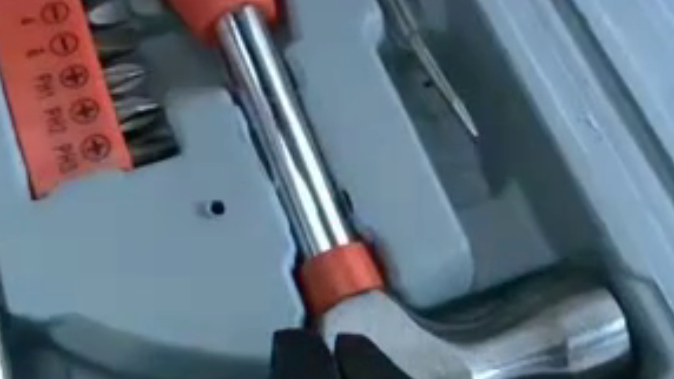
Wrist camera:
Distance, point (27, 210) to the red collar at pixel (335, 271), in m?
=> ~0.05m
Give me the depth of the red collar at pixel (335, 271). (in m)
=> ~0.12m
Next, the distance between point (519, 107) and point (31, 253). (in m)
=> ~0.09m
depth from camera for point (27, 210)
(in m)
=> ~0.12m
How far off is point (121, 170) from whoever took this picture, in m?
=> ~0.13m
